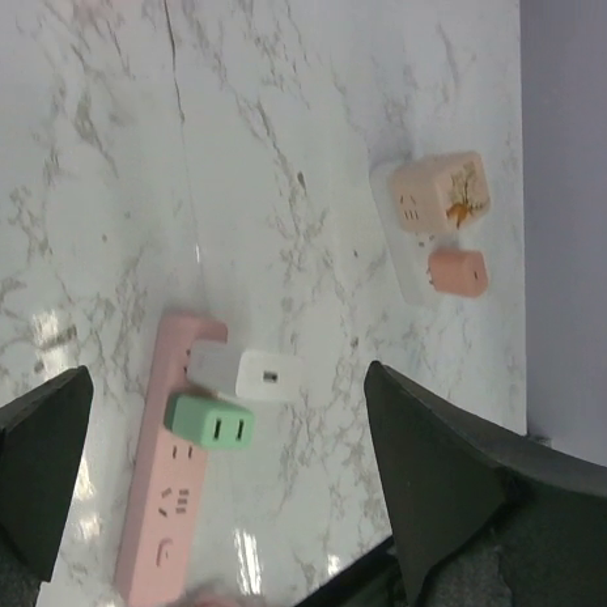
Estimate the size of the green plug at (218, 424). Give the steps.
Actual size ≈ 5.7 cm
Opposite edges: (167, 414), (252, 431)
Apparent size = √((252 − 167)² + (431 − 414)²) = 87 px
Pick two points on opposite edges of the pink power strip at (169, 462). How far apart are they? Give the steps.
Actual size ≈ 4.9 cm
Opposite edges: (137, 457), (205, 469)
Apparent size = √((205 − 137)² + (469 − 457)²) = 69 px
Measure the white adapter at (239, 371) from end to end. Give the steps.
Actual size ≈ 7.6 cm
Opposite edges: (188, 362), (301, 383)
Apparent size = √((301 − 188)² + (383 − 362)²) = 115 px
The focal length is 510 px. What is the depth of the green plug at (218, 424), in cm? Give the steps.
Distance = focal length × actual size ÷ apparent size = 510 × 5.7 ÷ 87 = 33.4 cm
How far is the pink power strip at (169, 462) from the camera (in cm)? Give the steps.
Distance = focal length × actual size ÷ apparent size = 510 × 4.9 ÷ 69 = 36.2 cm
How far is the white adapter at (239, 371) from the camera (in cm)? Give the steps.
Distance = focal length × actual size ÷ apparent size = 510 × 7.6 ÷ 115 = 33.7 cm
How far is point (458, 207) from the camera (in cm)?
42.3
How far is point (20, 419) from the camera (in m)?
0.102
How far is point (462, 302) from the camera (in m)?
0.605
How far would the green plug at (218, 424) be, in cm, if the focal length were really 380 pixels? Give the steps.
Distance = focal length × actual size ÷ apparent size = 380 × 5.7 ÷ 87 = 24.9 cm
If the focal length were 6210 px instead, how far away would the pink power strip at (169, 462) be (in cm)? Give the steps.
Distance = focal length × actual size ÷ apparent size = 6210 × 4.9 ÷ 69 = 441.0 cm
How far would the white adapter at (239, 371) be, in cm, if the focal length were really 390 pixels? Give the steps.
Distance = focal length × actual size ÷ apparent size = 390 × 7.6 ÷ 115 = 25.8 cm
